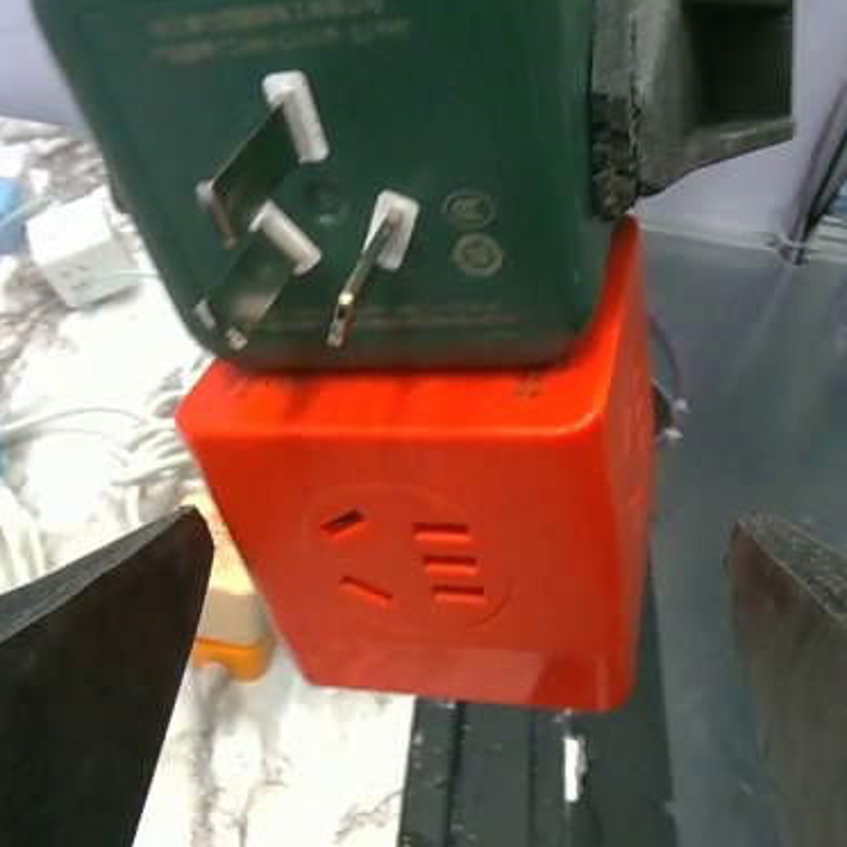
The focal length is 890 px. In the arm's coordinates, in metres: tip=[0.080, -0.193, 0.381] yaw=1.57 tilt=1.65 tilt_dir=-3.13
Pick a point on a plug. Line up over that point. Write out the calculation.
Plug: at (344, 96)
Where the gripper would land: (469, 536)
Offset right in the picture ~ -0.023 m
Offset up in the picture ~ -0.004 m
Picture right, in the arm's axes = (cos(yaw), sin(yaw)) = (cos(1.57), sin(1.57)) = (0.001, 1.000)
Picture up, in the arm's axes = (-sin(yaw), cos(yaw)) = (-1.000, 0.001)
Move = offset right * picture right + offset up * picture up = -0.023 * (0.001, 1.000) + (-0.004) * (-1.000, 0.001) = (0.004, -0.023) m
Target = tip + move = (0.080, -0.193) + (0.004, -0.023) = (0.084, -0.216) m
Distance to move = sqrt(0.004**2 + (-0.023)**2) = 0.023 m
Already lined up (within 0.02 m)? 0.023 >= 0.02, so no
